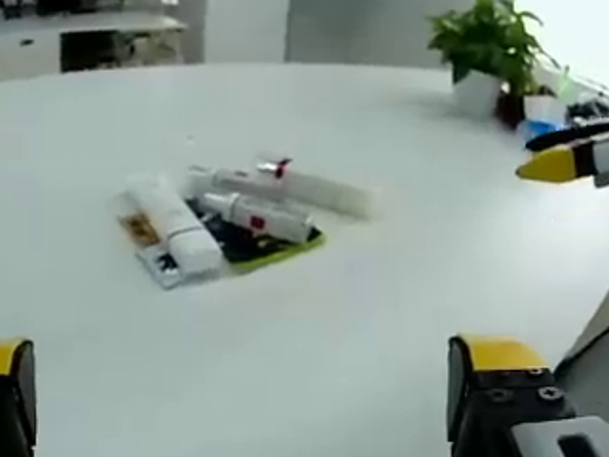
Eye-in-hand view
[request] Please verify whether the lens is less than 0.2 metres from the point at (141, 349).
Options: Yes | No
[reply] No
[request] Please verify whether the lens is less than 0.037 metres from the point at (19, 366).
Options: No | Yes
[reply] No
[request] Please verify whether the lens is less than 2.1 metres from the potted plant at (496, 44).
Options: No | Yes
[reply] Yes
